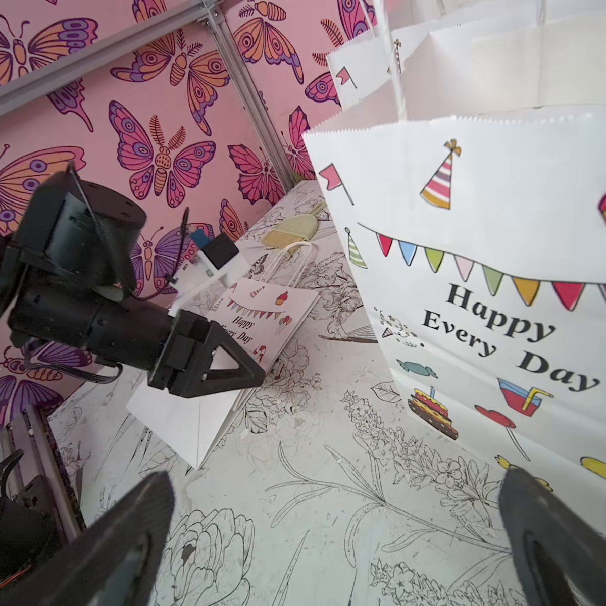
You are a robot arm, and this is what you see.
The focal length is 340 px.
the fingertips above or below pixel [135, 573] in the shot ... above
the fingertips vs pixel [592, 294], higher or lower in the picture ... lower
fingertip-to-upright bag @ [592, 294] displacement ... 95mm right, then 33mm up, then 51mm forward
